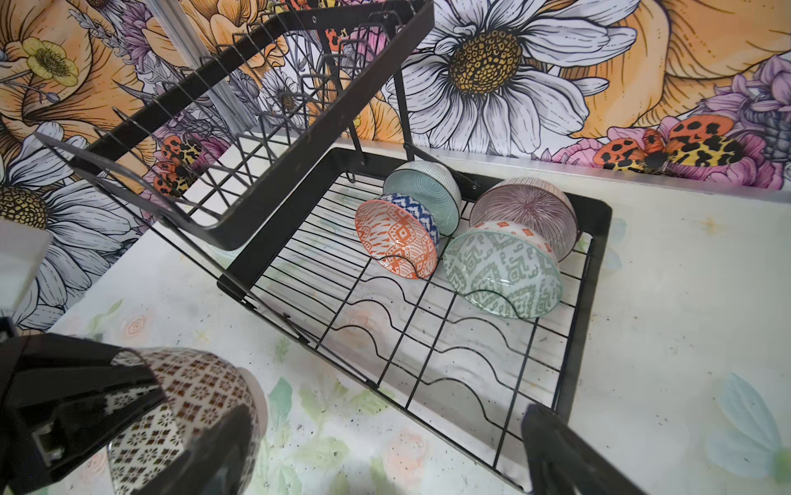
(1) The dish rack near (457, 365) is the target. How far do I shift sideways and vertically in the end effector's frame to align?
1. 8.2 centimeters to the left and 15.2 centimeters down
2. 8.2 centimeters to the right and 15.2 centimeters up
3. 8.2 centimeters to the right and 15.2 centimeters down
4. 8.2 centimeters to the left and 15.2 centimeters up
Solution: 3
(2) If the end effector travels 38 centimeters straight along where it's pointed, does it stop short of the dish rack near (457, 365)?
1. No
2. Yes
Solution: 1
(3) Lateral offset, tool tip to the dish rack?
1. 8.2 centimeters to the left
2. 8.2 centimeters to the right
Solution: 2
